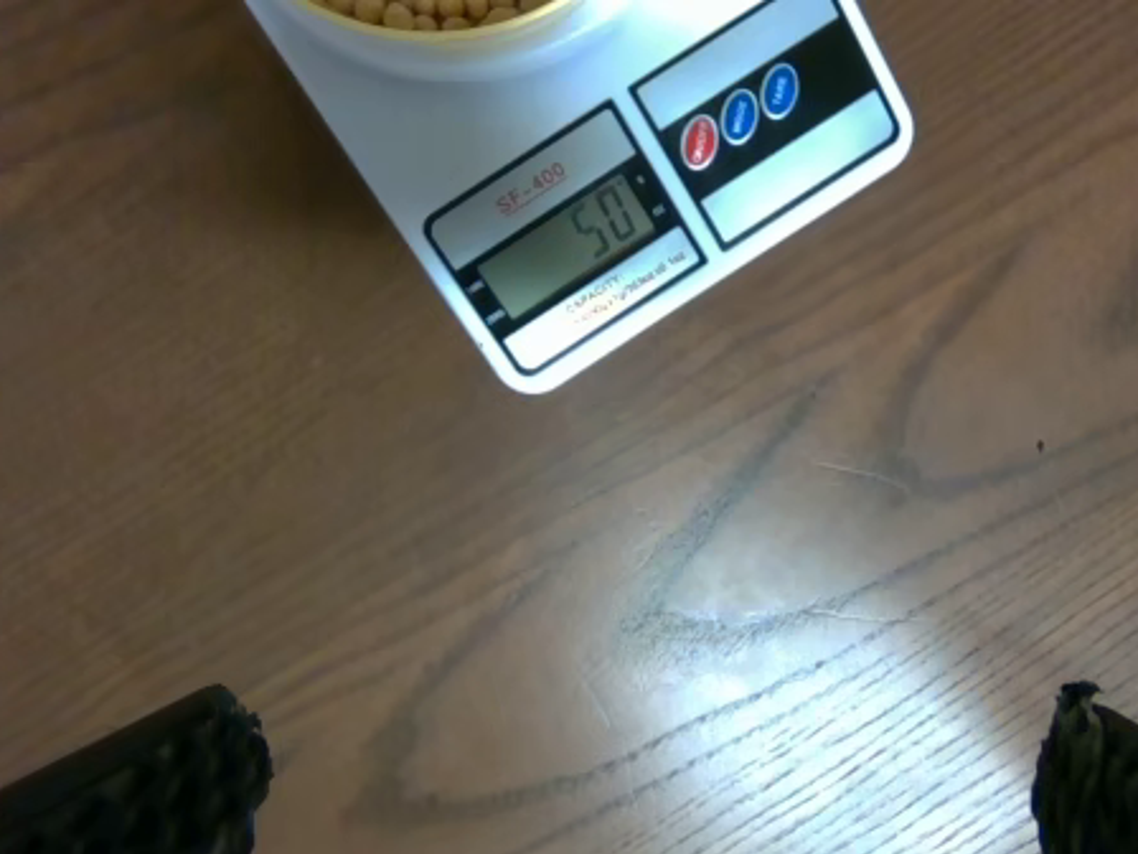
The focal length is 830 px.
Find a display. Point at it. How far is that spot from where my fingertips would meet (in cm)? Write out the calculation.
Where the fingertips would meet: at (650, 751), depth ≈ 9.5 cm
Display: at (577, 242), depth ≈ 24.8 cm
Forward = object depth − fingertip depth = 24.8 − 9.5 = 15.3 cm
Right of the fingertips ≈ -2.3 cm
Down from the fingertips ≈ -9.9 cm
Total distance = √(forward² + right² + down²) = √(15.3² + (-2.3)² + (-9.9)²) = 18.4 cm
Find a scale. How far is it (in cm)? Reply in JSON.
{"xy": [588, 186], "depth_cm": 24.5}
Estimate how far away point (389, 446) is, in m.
0.268
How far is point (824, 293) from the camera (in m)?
0.274
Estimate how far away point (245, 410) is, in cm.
26.3
